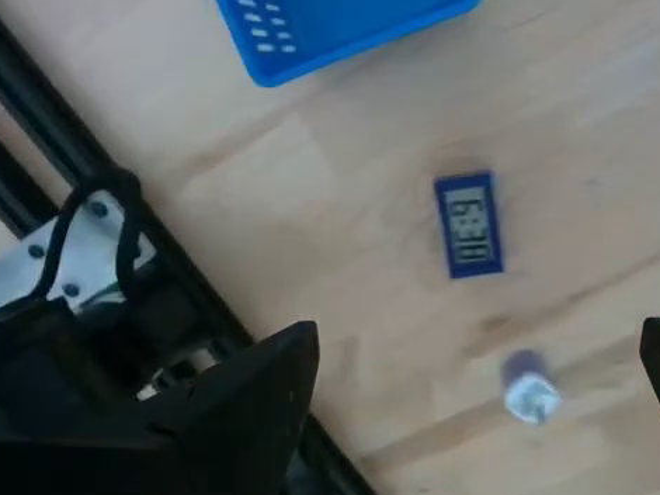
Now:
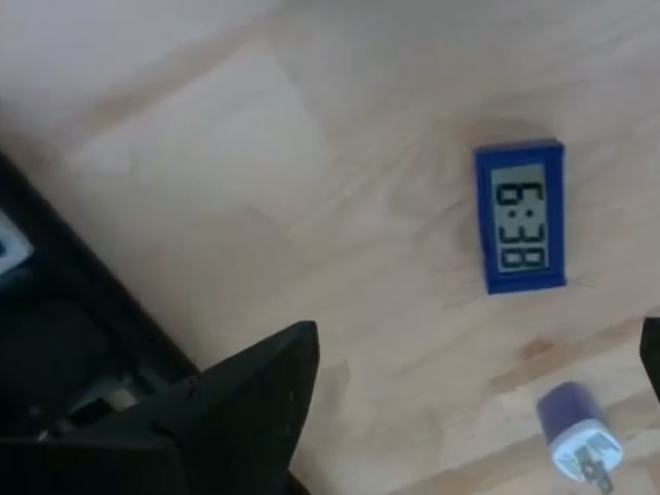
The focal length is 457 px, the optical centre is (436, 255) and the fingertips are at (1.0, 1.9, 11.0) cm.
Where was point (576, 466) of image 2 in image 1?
[524, 409]
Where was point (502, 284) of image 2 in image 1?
[460, 271]
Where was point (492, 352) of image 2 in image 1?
[461, 325]
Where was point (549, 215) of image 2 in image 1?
[489, 222]
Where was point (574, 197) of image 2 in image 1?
[508, 210]
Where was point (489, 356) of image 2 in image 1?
[459, 329]
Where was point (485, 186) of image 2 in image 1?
[442, 203]
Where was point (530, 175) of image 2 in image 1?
[472, 194]
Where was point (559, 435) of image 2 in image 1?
[510, 385]
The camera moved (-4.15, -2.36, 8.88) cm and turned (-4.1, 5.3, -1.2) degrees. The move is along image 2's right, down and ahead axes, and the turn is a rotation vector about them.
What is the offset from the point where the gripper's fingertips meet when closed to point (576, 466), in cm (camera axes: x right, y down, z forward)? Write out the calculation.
Match in image 1: (524, 409)
Lens distortion: small
With the camera's turn undone = (524, 409) rotated by (4.1, -5.3, 1.2) degrees = (477, 373)
Disparity in x = 477 - 576 = -99 px
Pixels from centre = 477 - 436 = 41 px
Depth = (focal length * move right - pixels from centre * move ahead) / disparity = (457 * (-4.15) - 41 * 8.88) / (-99) = (-1896.55 - 364.08) / (-99) = -2260.63 / (-99) = 22.8 cm
Right of the camera = (x - centre x) * depth / focal length = (576 - 436) * 22.8 / 457 = 7.0 cm
Down from the camera = (y - centre y) * depth / focal length = (466 - 255) * 22.8 / 457 = 10.5 cm
From the fingertips = (right, down, depth) - fingertips = (7.0, 10.5, 22.8) - (1.0, 1.9, 11.0) = (6.0, 8.6, 11.8) cm
Is that point where the fingertips would close? no
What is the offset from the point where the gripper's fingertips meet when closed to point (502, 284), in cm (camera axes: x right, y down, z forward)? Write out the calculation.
Match in image 1: (460, 271)
Lens distortion: small
With the camera's turn undone = (460, 271) rotated by (4.1, -5.3, 1.2) degrees = (418, 238)
Disparity in x = 418 - 502 = -84 px
Pixels from centre = 418 - 436 = -18 px
Depth = (focal length * move right - pixels from centre * move ahead) / disparity = (457 * (-4.15) - (-18) * 8.88) / (-84) = (-1896.55 - (-159.84)) / (-84) = -1736.71 / (-84) = 20.7 cm
Right of the camera = (x - centre x) * depth / focal length = (502 - 436) * 20.7 / 457 = 3.0 cm
Down from the camera = (y - centre y) * depth / focal length = (284 - 255) * 20.7 / 457 = 1.3 cm
From the fingertips = (right, down, depth) - fingertips = (3.0, 1.3, 20.7) - (1.0, 1.9, 11.0) = (2.0, -0.6, 9.7) cm
Is that point where the fingertips would close? no
